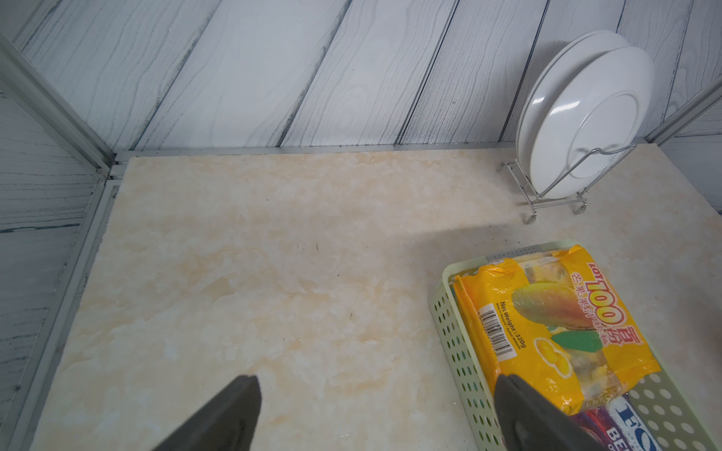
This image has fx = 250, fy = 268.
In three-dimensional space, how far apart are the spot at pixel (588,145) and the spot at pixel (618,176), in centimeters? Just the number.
28.0
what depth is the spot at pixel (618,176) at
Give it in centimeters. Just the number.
53.7
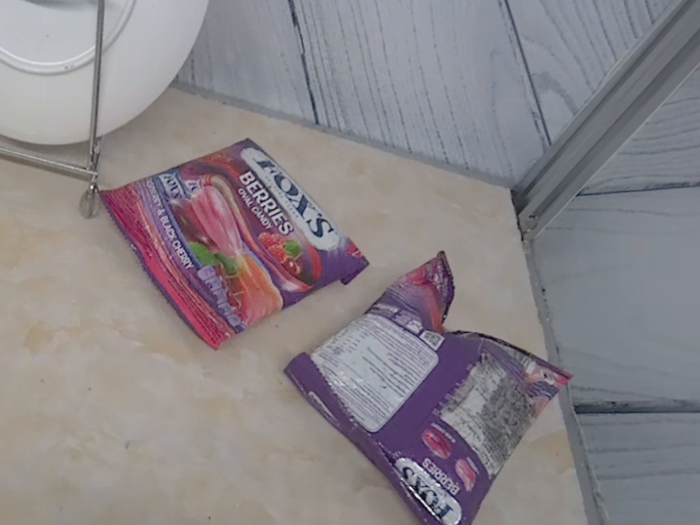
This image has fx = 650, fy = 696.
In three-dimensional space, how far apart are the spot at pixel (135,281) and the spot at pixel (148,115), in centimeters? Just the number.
16.3
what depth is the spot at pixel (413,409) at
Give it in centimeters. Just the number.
41.4
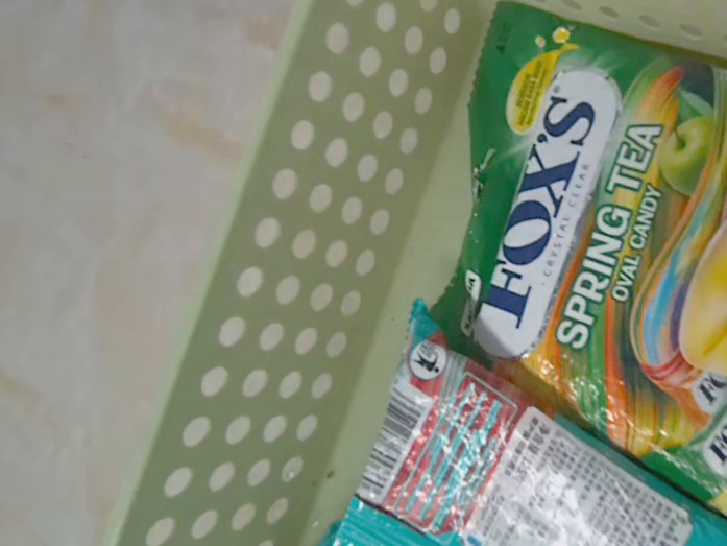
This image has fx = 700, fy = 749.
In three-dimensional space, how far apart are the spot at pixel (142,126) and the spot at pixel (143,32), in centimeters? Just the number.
4.6
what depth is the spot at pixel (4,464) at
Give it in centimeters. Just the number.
40.6
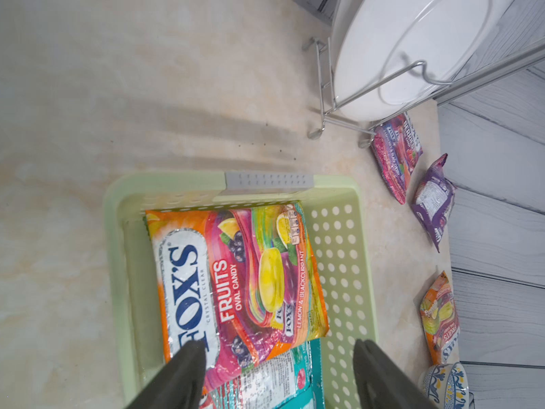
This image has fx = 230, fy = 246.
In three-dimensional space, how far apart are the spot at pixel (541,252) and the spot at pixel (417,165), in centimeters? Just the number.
30.5
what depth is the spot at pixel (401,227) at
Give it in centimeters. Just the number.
44.2
